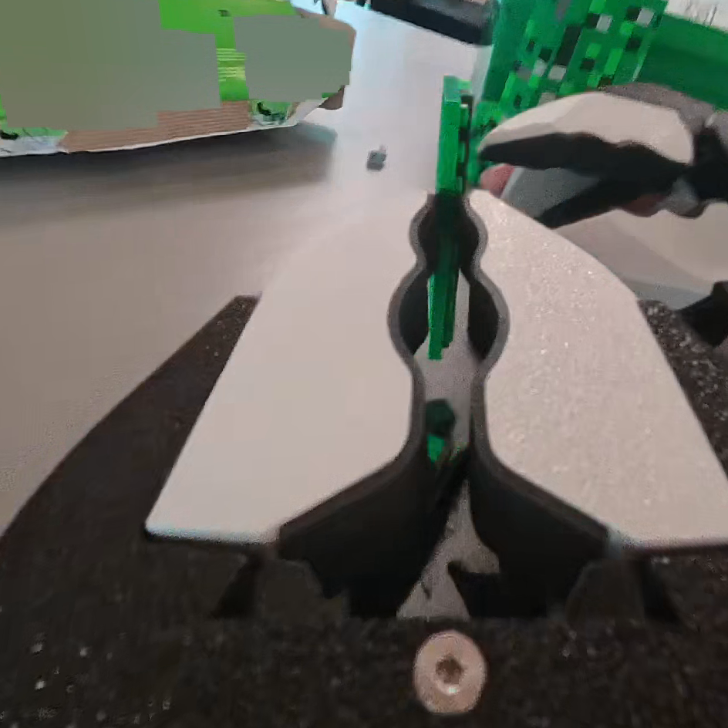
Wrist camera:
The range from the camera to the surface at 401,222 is 4.4 inches.
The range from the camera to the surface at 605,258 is 6.1 inches.
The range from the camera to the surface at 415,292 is 3.9 inches.
